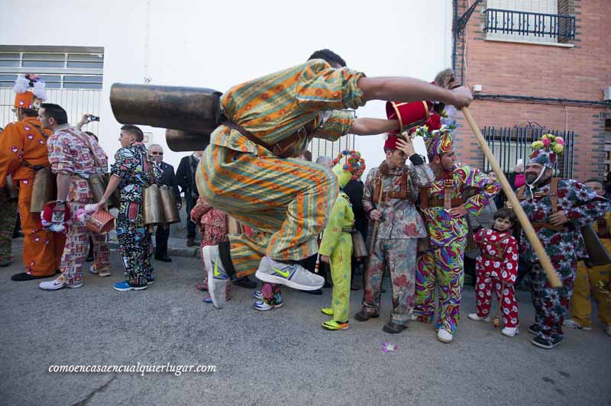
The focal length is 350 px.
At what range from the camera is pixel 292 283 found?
203 centimetres

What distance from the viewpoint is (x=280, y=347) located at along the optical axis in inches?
125

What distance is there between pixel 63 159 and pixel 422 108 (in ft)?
14.1

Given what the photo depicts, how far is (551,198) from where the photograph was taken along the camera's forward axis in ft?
12.2

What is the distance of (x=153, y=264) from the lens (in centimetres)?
580

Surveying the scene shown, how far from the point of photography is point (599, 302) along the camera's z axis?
165 inches

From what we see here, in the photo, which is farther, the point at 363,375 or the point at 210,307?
the point at 210,307

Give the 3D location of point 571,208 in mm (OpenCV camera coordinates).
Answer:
(2798, 60, 3643)

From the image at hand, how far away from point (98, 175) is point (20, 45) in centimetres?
701

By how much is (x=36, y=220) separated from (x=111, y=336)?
2660 mm

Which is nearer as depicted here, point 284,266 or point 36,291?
point 284,266

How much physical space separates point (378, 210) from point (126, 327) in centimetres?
290

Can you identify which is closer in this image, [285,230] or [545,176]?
[285,230]

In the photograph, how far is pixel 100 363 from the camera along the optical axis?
105 inches

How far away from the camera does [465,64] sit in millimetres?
8117

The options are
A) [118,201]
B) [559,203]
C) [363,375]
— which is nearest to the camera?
[363,375]

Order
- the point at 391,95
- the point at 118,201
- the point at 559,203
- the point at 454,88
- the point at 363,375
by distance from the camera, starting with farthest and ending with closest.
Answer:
the point at 118,201, the point at 559,203, the point at 363,375, the point at 454,88, the point at 391,95

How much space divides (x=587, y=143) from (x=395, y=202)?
7252 mm

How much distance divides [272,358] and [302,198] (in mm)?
1669

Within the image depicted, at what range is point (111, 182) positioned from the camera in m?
4.34

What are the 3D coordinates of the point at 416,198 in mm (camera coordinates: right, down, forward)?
(1253, -56, 3906)

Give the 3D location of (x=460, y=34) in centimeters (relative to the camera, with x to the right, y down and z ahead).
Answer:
(364, -397, 816)

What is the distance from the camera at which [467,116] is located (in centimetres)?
209
